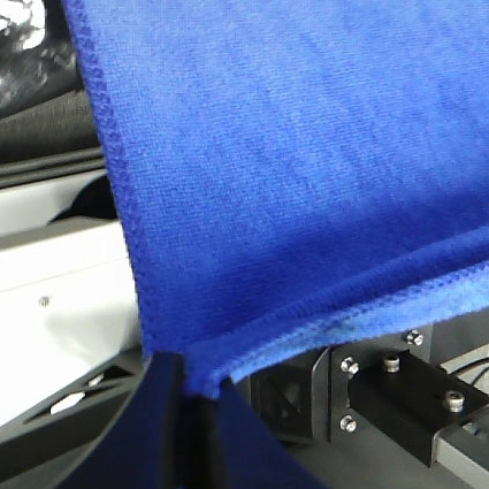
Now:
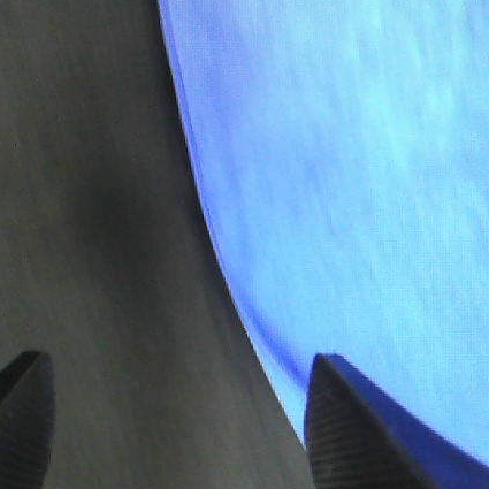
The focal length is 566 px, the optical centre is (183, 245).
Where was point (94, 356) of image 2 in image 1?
out of view
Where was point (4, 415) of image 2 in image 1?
on the gripper
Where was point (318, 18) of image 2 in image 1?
out of view
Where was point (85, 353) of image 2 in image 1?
out of view
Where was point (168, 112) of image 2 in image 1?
out of view
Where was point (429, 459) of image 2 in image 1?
on the gripper
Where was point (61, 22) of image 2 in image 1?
out of view
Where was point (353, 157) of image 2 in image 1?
out of view
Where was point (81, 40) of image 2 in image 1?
out of view
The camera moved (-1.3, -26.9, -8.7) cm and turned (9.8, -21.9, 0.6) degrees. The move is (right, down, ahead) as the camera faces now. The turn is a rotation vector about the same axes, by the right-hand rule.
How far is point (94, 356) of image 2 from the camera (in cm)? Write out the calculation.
In image 1: out of view, so can't triangulate
Depth ≈ 29.5 cm
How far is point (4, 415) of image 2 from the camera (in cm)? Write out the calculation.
In image 1: it moves with the camera, so can't triangulate
Depth ≈ 8.9 cm
